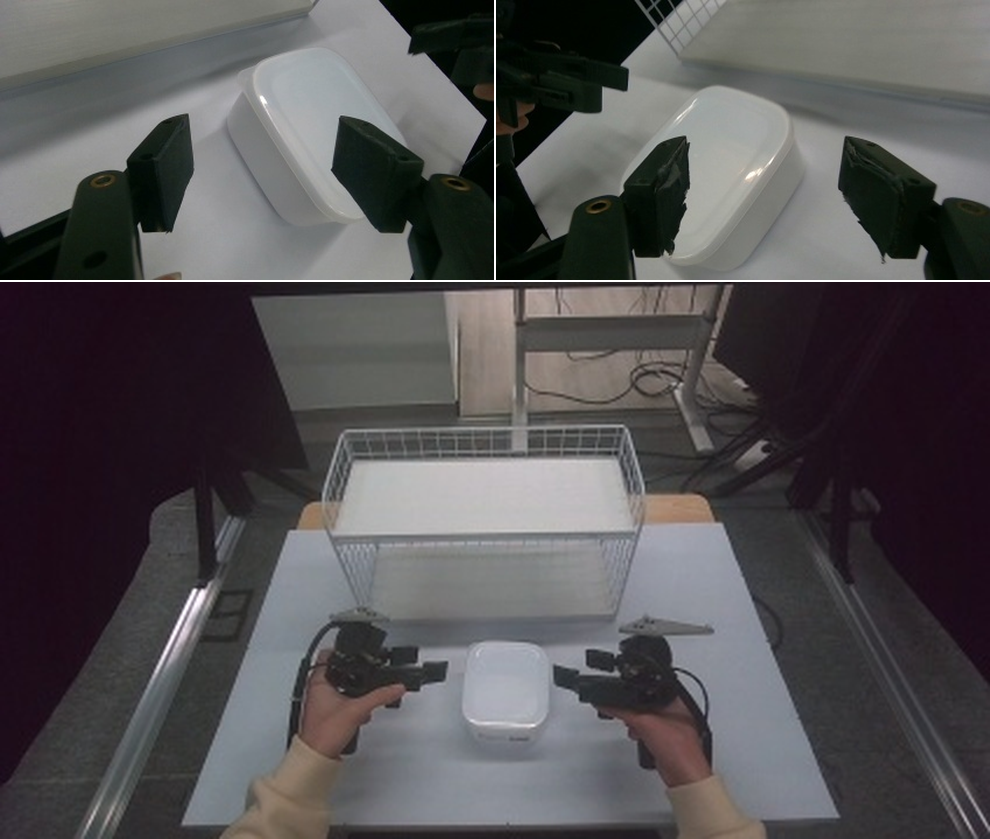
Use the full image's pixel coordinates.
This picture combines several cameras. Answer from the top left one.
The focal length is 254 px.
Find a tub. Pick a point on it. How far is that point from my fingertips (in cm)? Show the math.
Where the fingertips would meet: pixel (258, 129), depth: about 10.8 cm
Tub: pixel (303, 129), depth: about 16.6 cm
Forward = object depth - fingertip depth = 16.6 - 10.8 = 5.8 cm
Right of the fingertips: about 3.2 cm
Down from the fingertips: about -0.2 cm
Distance = sqrt(forward^2 + right^2 + down^2) = sqrt(5.8^2 + 3.2^2 + (-0.2)^2) = 6.6 cm
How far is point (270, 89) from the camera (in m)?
0.167
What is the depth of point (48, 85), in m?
0.170
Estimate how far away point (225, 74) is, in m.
0.241
